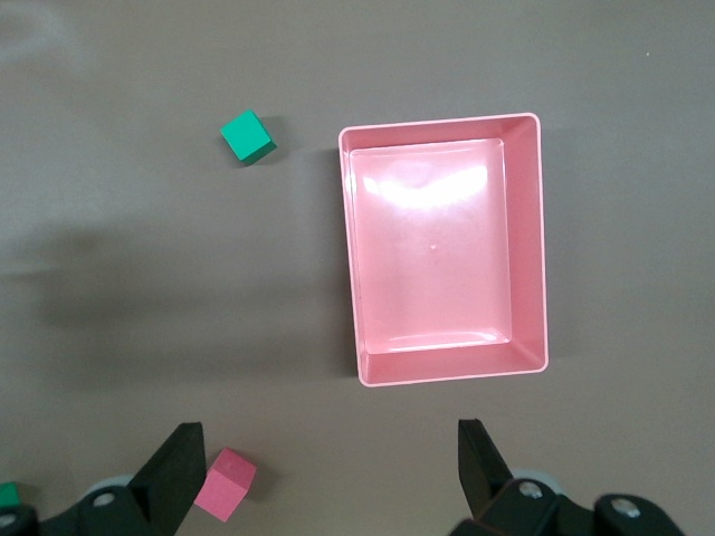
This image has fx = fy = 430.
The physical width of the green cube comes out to 0.051 meters.
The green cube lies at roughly 0.557 meters from the camera.
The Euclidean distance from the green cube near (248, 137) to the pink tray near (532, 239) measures 0.389 meters.
